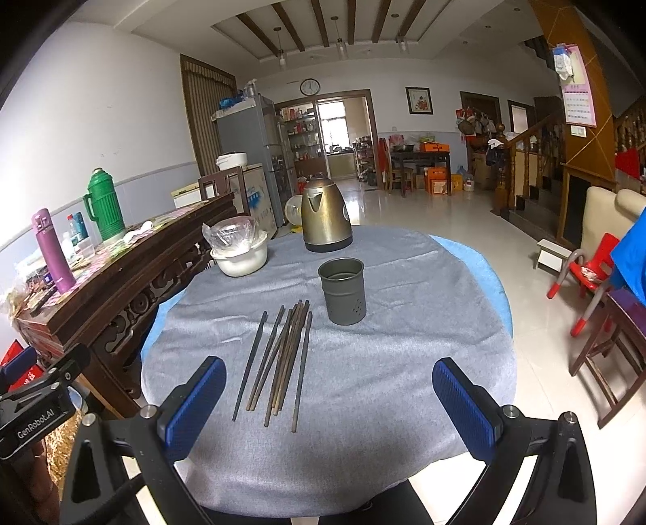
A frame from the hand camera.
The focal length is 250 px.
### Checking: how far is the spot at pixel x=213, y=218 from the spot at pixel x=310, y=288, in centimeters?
distance from the spot at pixel x=213, y=218 to the spot at pixel x=310, y=288 is roughly 61.6 cm

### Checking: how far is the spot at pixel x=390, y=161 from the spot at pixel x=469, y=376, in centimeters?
distance from the spot at pixel x=390, y=161 to the spot at pixel x=469, y=376 is roughly 446.7 cm

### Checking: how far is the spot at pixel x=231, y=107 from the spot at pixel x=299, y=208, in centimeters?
distance from the spot at pixel x=231, y=107 to the spot at pixel x=299, y=208 is roughly 163.1 cm

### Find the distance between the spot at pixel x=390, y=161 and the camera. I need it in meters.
Looking through the camera, the spot at pixel x=390, y=161 is about 4.151 m away.

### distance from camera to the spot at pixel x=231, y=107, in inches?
Relative to the camera, the spot at pixel x=231, y=107 sits at a depth of 99.8 in.

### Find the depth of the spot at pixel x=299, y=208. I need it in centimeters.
Relative to the camera, the spot at pixel x=299, y=208 sits at a depth of 275.7 cm.

